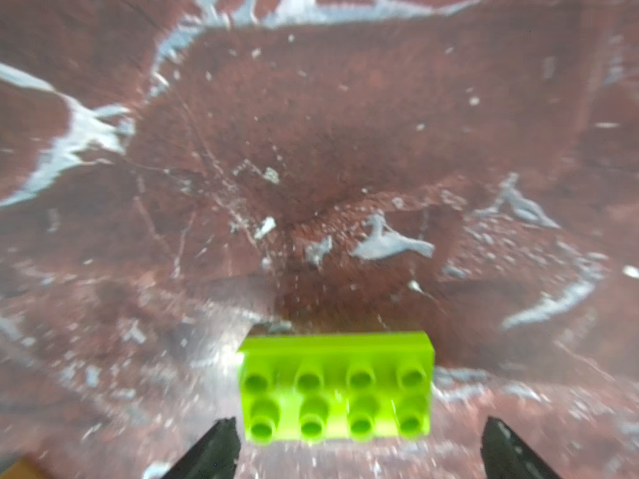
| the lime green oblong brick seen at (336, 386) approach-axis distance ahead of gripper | 0.007 m |
